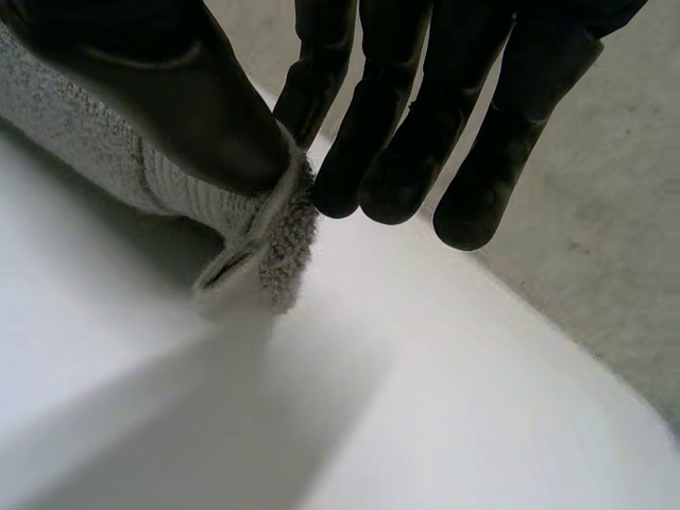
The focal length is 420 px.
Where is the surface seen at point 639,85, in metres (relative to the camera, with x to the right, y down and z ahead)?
(0.387, -0.212, 0.529)

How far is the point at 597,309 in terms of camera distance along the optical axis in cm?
59.9

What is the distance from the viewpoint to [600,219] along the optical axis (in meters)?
0.57

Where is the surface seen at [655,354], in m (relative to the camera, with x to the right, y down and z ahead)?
(0.444, 0.143, 0.577)

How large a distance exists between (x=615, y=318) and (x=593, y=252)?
0.328 feet

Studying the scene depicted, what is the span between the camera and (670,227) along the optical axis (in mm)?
543

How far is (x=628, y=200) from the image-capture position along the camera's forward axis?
21.95 inches

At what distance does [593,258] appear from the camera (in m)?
0.59

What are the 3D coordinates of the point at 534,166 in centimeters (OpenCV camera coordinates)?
(28.5, -12.2, 59.7)

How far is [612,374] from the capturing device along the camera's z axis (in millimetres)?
597

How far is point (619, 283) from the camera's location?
1.902ft

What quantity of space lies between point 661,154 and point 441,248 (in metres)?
0.30

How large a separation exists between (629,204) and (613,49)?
0.20m

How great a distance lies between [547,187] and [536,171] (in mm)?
28

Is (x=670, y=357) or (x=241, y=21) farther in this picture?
(x=241, y=21)

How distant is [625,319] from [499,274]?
177mm

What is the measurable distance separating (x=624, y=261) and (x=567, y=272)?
0.07 m

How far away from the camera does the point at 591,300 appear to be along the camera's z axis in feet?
1.97

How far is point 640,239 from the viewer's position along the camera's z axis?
560mm

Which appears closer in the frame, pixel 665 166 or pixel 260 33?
pixel 665 166
